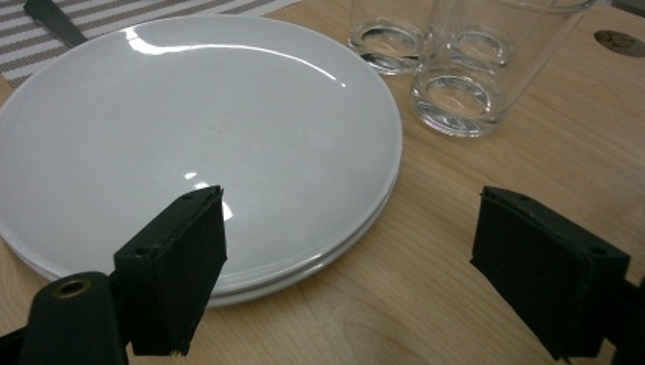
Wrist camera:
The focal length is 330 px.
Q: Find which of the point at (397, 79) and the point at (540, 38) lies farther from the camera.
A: point at (397, 79)
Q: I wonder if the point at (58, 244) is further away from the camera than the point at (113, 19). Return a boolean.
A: false
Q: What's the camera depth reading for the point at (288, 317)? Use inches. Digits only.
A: 5.4
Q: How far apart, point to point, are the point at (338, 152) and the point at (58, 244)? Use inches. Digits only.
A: 5.2
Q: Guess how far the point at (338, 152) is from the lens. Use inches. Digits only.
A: 7.2
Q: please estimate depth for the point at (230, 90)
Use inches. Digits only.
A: 8.3
